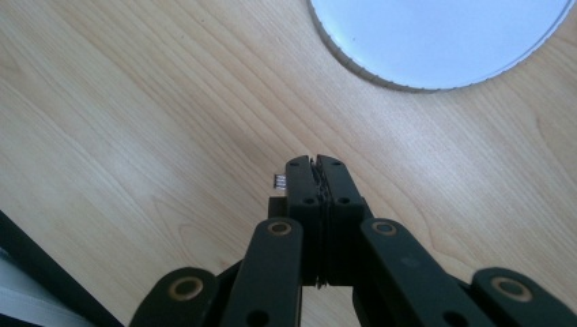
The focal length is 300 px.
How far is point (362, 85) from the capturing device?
20.4 centimetres

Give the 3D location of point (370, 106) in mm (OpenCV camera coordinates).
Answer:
(57, -39, 205)

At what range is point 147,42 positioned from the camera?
21.2cm

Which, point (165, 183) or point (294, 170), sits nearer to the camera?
point (294, 170)

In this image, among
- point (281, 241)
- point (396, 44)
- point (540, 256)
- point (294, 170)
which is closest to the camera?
point (281, 241)

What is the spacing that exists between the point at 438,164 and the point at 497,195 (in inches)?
1.84

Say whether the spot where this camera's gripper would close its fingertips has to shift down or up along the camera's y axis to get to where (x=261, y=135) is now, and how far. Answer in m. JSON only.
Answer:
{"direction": "up", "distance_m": 0.026}

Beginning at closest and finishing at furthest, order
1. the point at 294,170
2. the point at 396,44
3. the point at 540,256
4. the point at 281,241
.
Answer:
1. the point at 281,241
2. the point at 294,170
3. the point at 396,44
4. the point at 540,256

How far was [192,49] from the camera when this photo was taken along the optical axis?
21.0 cm

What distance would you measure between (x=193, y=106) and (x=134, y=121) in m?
0.048

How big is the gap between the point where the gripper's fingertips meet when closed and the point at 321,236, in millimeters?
33

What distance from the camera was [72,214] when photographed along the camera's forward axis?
23.4 centimetres

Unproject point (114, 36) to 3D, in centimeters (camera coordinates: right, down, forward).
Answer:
(-12.6, -9.2, 21.4)

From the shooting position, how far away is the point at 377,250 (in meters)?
0.063

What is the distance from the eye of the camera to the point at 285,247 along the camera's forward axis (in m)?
0.065

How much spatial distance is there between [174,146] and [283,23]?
0.386ft

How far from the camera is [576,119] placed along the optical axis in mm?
196

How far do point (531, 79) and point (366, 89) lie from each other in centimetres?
10.8

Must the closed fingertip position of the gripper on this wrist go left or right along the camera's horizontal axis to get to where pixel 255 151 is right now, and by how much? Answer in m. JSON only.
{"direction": "left", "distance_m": 0.033}

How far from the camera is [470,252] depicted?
21.3cm

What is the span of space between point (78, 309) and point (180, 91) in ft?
0.845

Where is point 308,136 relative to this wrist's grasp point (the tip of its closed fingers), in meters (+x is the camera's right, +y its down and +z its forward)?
(0.006, -0.025, 0.099)

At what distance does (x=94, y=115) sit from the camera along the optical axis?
0.729ft

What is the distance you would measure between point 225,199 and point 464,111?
18.0 cm

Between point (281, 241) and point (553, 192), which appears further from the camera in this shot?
point (553, 192)

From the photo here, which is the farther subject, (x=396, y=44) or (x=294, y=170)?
(x=396, y=44)

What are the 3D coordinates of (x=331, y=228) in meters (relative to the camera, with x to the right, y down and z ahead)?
(0.012, 0.018, 0.081)
